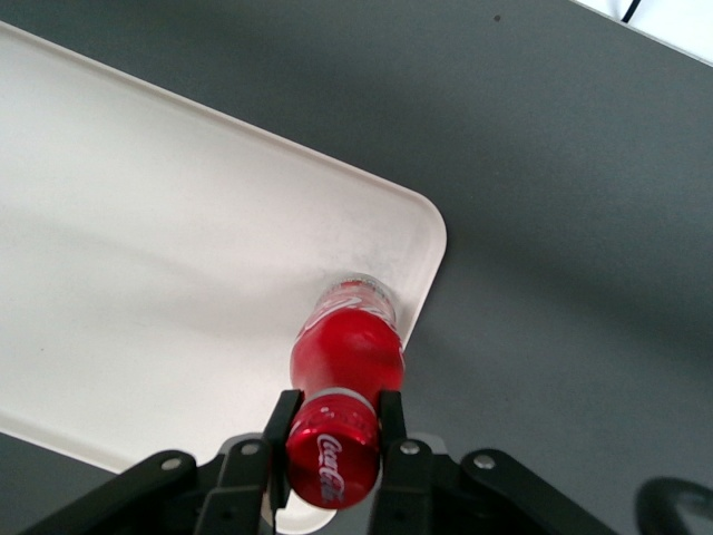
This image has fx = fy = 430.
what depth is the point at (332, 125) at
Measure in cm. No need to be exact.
31
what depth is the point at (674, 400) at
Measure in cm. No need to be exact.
33
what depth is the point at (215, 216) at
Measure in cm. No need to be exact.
31
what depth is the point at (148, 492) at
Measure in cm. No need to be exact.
9
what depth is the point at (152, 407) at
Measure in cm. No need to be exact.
32
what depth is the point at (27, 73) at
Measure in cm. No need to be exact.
30
